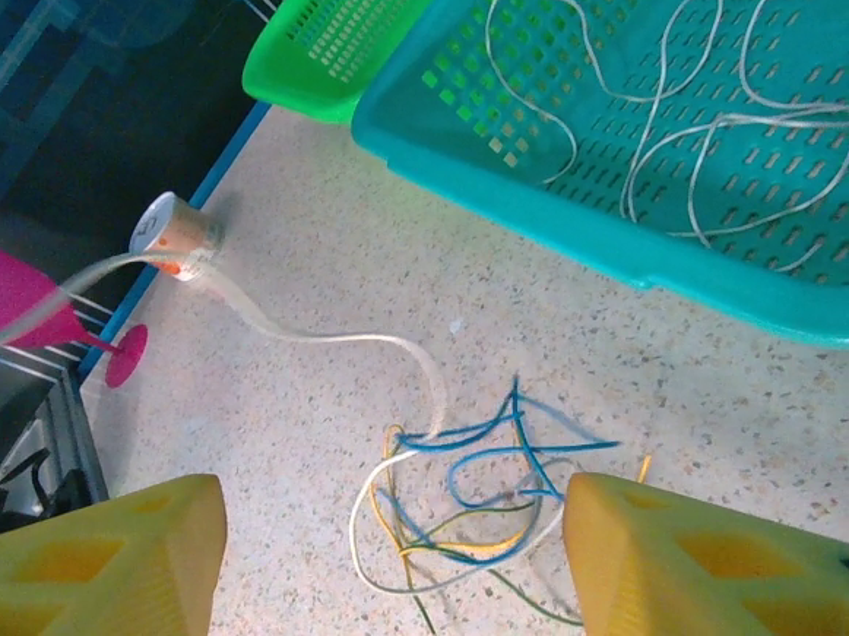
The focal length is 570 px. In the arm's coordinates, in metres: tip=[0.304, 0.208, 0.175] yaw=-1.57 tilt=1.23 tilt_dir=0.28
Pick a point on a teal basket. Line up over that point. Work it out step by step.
Teal basket: at (531, 214)
Going straight down, the gripper lands at: (690, 627)
Gap right in the picture: about 0.014 m, ignoring height (the point only appears left of the landing spot because of the viewpoint)
Gap up in the picture: about 0.103 m
Picture right, in the arm's axes = (cos(yaw), sin(yaw)) = (cos(-1.57), sin(-1.57)) = (0.001, -1.000)
Picture up, in the arm's axes = (-sin(yaw), cos(yaw)) = (1.000, 0.001)
Move = gap right * picture right + gap up * picture up = 0.014 * (0.001, -1.000) + 0.103 * (1.000, 0.001) = (0.103, -0.014) m
Target = tip + move = (0.304, 0.208) + (0.103, -0.014) = (0.407, 0.194) m
Distance to move = sqrt(0.103^2 + (-0.014)^2) = 0.104 m
Lined up before moving (within 0.02 m)? 0.104 >= 0.02, so no
